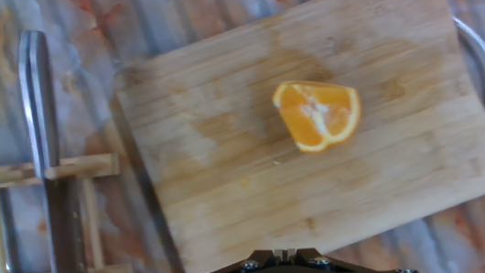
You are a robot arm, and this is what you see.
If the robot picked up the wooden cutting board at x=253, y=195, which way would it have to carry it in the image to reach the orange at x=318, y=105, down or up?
up

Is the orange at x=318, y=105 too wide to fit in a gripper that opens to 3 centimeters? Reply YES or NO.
YES

